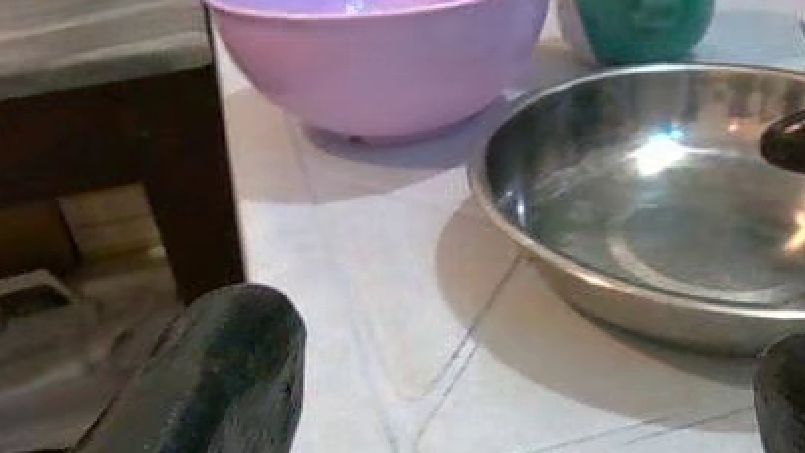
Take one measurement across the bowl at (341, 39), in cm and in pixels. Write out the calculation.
Real size ≈ 12.1 cm
Edge pixels: (227, 46), (541, 29)
Apparent size = √((541 - 227)² + (46 - 29)²) = 314 px
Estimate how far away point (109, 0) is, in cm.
55.0
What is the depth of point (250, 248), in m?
0.279
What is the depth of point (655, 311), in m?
0.203
